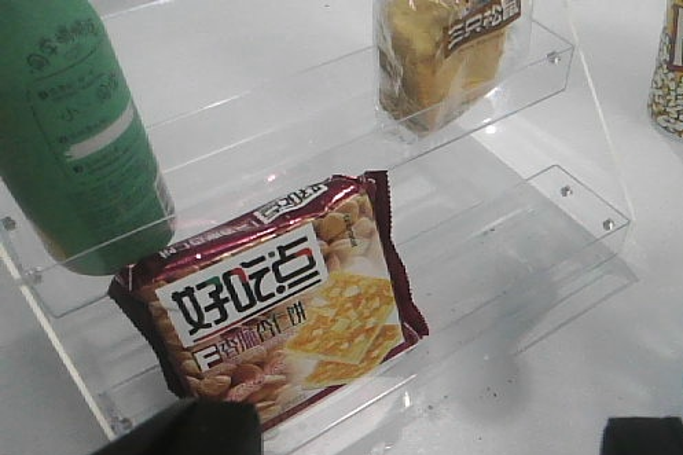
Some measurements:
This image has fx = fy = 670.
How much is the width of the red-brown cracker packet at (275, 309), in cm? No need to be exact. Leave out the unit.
14

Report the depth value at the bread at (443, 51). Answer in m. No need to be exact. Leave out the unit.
0.37

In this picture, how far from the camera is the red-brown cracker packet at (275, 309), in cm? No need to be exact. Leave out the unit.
34

